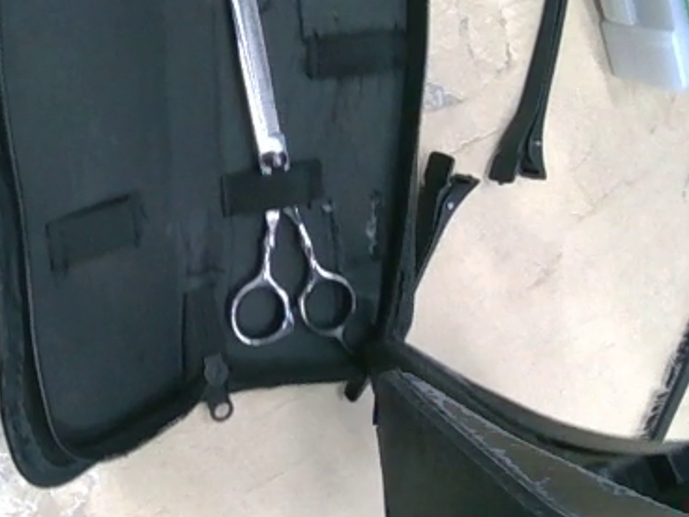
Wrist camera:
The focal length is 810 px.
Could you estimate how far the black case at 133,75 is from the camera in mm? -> Approx. 271 millimetres.
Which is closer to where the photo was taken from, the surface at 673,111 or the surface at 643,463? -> The surface at 643,463.
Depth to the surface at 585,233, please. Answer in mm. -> Approx. 438 millimetres.
